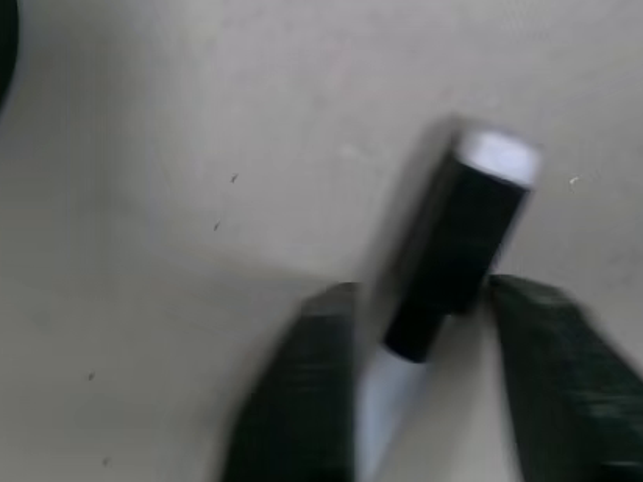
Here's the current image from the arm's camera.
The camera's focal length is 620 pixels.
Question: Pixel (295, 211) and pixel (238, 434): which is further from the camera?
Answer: Pixel (295, 211)

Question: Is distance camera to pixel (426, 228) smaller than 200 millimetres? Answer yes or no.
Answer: Yes

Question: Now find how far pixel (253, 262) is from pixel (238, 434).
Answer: ~46 millimetres

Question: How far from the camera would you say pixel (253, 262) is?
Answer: ~109 millimetres

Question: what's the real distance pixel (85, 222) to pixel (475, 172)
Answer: ~67 millimetres

